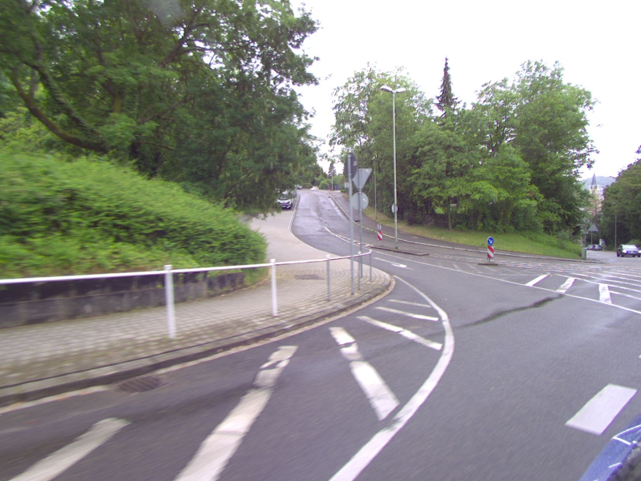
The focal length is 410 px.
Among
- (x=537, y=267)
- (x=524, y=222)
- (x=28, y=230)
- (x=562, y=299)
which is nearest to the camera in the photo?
(x=28, y=230)

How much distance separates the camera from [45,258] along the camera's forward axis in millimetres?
6041

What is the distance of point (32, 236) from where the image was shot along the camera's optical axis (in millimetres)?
6403

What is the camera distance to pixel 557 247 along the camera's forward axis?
35.5 m

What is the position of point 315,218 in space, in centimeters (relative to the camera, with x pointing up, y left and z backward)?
(249, 67, -4830)

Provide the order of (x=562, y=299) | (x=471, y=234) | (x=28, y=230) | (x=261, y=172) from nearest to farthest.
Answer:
(x=28, y=230) < (x=562, y=299) < (x=261, y=172) < (x=471, y=234)

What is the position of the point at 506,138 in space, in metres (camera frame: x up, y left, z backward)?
(9.27, -17.56, -39.26)

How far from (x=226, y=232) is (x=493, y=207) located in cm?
3361

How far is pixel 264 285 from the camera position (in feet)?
36.4

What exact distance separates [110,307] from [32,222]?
1.88 meters

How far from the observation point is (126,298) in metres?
6.72

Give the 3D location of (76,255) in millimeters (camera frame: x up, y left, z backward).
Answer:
(-231, 3999, -6464)

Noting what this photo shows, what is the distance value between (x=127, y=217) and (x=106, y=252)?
0.88 m

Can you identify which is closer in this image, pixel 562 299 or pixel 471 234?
pixel 562 299

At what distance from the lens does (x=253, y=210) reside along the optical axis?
544 inches

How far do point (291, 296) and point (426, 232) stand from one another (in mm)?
29649

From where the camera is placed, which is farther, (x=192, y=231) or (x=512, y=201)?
(x=512, y=201)

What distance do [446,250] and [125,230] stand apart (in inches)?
974

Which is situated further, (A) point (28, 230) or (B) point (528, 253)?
(B) point (528, 253)

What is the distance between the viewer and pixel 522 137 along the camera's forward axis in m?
40.3

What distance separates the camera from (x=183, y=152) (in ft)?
43.8

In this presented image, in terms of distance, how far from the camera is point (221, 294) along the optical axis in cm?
896

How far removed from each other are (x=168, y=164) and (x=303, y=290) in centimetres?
939
